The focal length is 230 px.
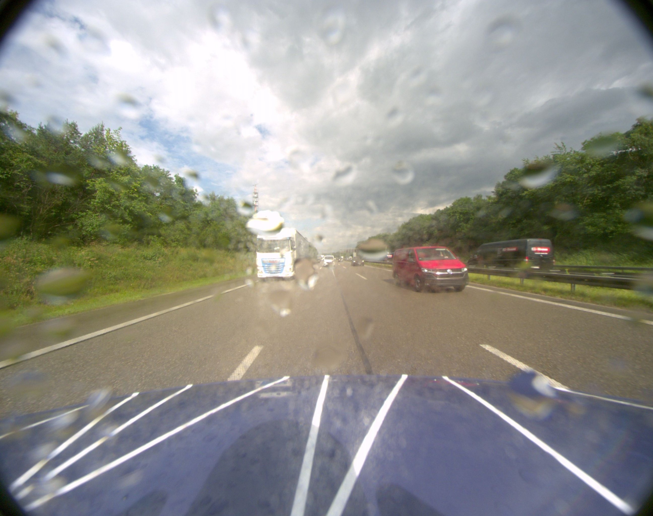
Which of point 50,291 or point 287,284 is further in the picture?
point 287,284

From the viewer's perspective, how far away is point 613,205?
97.1 feet

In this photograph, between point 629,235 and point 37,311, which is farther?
point 629,235

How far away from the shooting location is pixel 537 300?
7.85 metres

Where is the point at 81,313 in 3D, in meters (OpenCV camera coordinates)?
(-8.56, 1.83, 7.97)

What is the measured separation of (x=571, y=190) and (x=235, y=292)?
48.7 meters

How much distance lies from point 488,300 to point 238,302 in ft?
30.8

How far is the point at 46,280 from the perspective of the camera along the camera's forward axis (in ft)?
32.7

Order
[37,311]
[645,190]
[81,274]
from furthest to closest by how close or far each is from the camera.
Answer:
[645,190] → [81,274] → [37,311]

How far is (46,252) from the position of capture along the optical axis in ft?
37.7

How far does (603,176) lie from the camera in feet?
94.6

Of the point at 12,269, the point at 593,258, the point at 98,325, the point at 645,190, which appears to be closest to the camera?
the point at 98,325

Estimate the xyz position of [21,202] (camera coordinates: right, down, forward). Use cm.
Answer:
(-1990, -376, 1492)

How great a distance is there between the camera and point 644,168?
2818 cm

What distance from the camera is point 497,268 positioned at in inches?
571

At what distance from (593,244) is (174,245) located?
30836 mm

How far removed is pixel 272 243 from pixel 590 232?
40.3m

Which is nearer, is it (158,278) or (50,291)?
(50,291)

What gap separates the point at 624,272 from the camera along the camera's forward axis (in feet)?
78.1

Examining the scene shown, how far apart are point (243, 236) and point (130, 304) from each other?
103 feet

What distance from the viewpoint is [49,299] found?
9.42 m

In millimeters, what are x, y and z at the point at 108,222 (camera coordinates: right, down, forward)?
(-16607, -2873, 17394)

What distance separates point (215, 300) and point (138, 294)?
6.59 m
